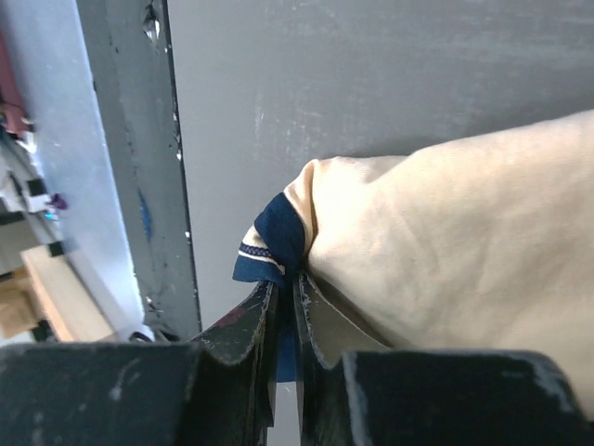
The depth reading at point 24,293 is 3.280 meters.
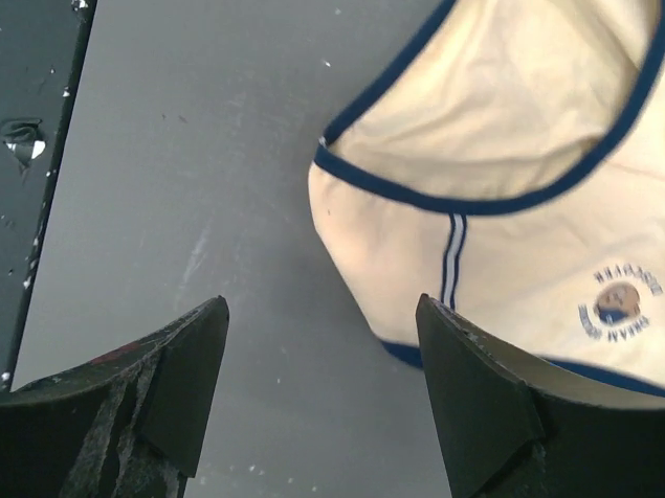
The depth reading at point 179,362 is 0.101 meters.
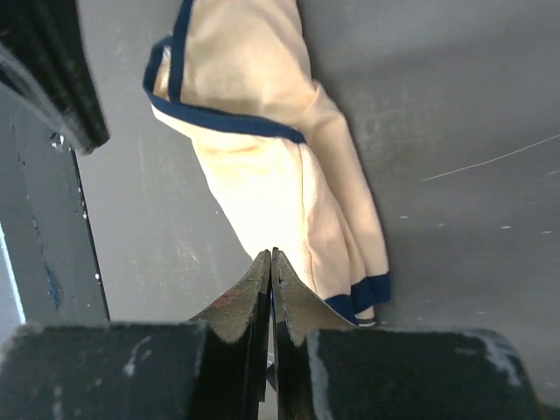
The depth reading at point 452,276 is 0.181 meters.
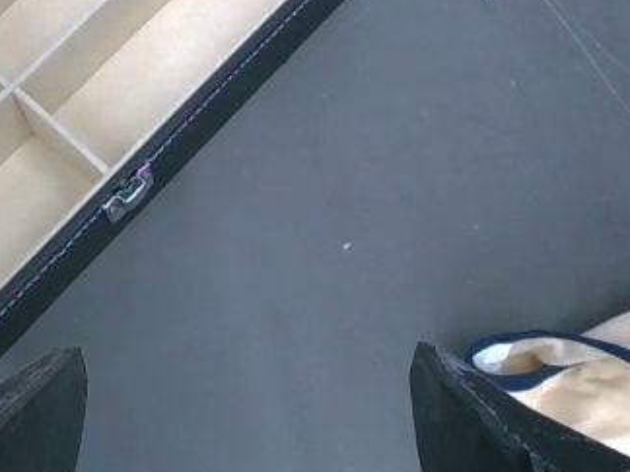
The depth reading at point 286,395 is 0.338 meters.
